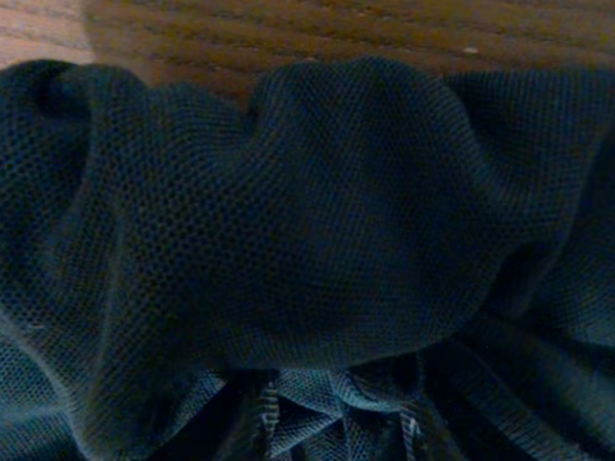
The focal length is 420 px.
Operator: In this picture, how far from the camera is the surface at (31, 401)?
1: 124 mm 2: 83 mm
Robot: 2
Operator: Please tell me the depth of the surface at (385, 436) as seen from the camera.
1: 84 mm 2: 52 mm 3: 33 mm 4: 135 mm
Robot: 1
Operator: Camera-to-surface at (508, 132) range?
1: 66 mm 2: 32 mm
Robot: 1
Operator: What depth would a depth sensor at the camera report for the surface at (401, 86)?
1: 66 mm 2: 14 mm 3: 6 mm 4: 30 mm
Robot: 1
